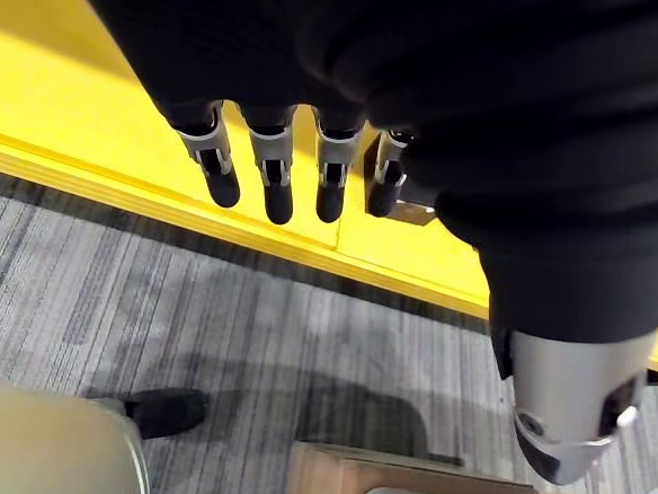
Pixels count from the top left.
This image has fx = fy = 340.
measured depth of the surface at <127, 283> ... 55.1 centimetres.
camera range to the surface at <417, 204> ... 49.0 centimetres.
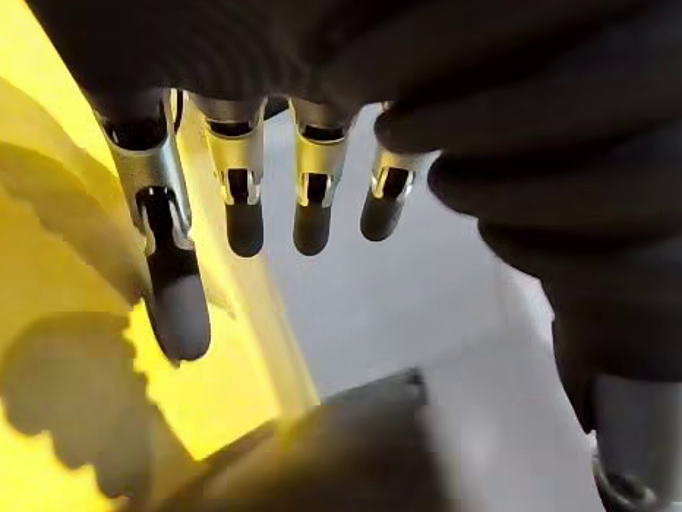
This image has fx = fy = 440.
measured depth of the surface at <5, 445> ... 7.6 centimetres.
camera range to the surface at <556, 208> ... 6.6 centimetres.
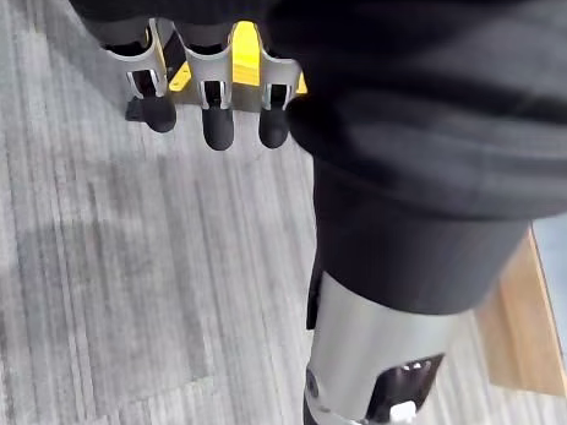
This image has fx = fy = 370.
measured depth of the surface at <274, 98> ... 16.3 centimetres.
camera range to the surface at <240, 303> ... 69.8 centimetres.
